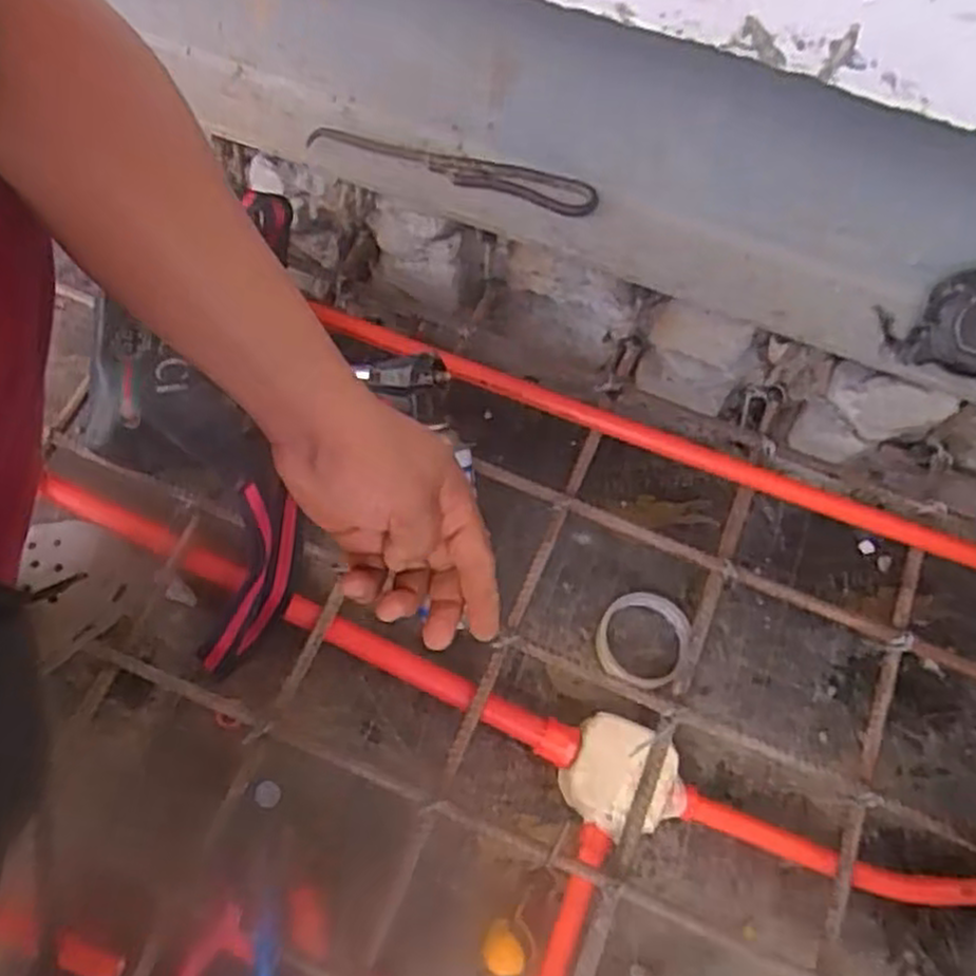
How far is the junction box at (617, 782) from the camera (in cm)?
70.0
